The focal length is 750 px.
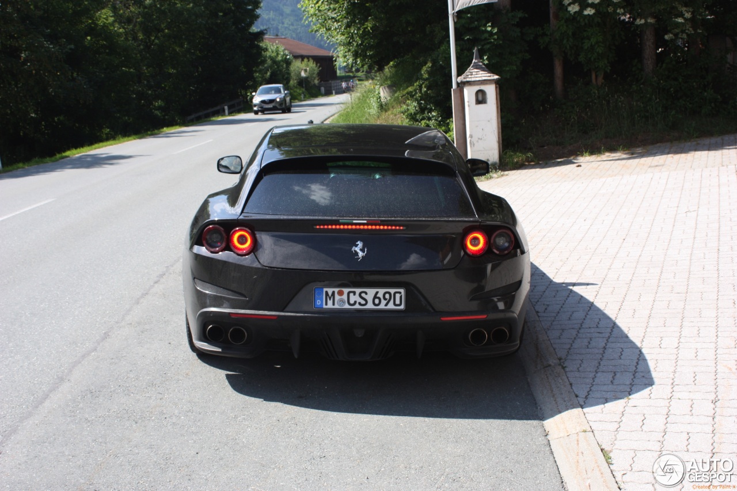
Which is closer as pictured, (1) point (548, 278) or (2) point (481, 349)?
(2) point (481, 349)

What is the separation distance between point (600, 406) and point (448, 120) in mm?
13919

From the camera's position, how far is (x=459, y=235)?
418 centimetres

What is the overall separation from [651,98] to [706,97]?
1.33 m

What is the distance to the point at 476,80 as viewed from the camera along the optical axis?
45.1 feet

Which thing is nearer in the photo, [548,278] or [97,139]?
[548,278]

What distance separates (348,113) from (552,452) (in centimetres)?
2832

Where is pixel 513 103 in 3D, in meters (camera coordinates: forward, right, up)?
(16.44, 3.20, 3.13)

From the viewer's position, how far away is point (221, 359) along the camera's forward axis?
16.4ft

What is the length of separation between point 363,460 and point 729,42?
18.6 meters

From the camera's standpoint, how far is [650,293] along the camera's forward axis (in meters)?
6.01

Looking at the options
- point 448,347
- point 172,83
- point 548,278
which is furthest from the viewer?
point 172,83

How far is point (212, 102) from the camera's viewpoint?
5884 cm

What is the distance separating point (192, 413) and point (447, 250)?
168cm

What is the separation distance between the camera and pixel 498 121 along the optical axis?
14.1m

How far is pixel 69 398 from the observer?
4.33m

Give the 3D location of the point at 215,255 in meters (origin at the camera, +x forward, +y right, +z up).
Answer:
(4.27, -0.88, -0.06)

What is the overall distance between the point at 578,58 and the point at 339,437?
14.8 metres

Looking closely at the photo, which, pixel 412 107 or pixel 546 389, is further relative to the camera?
pixel 412 107

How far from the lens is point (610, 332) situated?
16.9ft

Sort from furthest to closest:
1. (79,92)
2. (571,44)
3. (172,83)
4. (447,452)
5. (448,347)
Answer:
(172,83) → (79,92) → (571,44) → (448,347) → (447,452)

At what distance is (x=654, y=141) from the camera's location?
15.7 meters

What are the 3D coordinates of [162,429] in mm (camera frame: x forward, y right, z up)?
(3914, -1082, -963)
